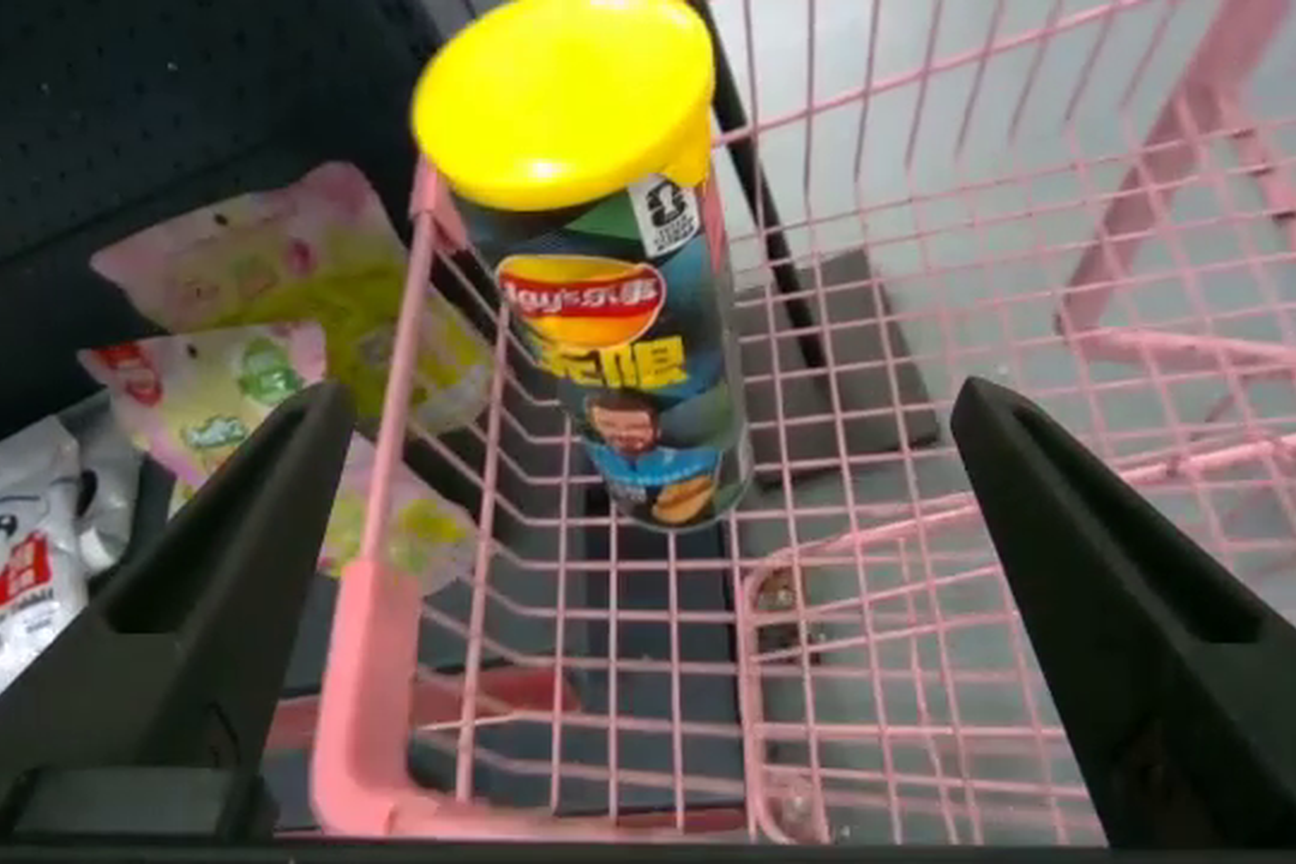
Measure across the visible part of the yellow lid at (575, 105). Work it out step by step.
Actual span ≈ 6.9 cm
Opposite edges: (414, 105), (706, 105)
Span in the image = 706 - 414 = 292 px
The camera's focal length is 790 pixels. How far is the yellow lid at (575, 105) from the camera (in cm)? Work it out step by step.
Distance from the camera = focal length * actual span / span in the image = 790 * 6.9 / 292 = 18.7 cm
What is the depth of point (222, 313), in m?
0.451
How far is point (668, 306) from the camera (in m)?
0.214
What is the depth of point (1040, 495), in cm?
9.8
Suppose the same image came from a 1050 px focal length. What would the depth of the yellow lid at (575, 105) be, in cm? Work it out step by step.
Distance from the camera = focal length * actual span / span in the image = 1050 * 6.9 / 292 = 24.8 cm
